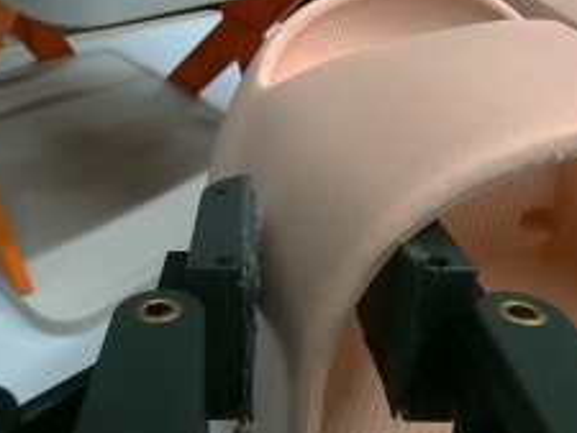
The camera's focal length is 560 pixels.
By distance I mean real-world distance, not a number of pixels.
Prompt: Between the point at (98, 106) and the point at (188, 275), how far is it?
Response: The distance is about 39.9 cm.

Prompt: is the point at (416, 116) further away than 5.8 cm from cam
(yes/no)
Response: Yes

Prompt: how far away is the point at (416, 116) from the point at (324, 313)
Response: My estimate is 3.4 cm.

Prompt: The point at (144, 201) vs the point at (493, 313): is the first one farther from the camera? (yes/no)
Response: Yes

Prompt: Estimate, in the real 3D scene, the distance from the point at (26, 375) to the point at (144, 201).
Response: Roughly 13.6 cm.

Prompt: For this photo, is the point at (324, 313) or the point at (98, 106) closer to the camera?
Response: Looks like the point at (324, 313).

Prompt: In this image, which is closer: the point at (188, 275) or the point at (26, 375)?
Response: The point at (188, 275).

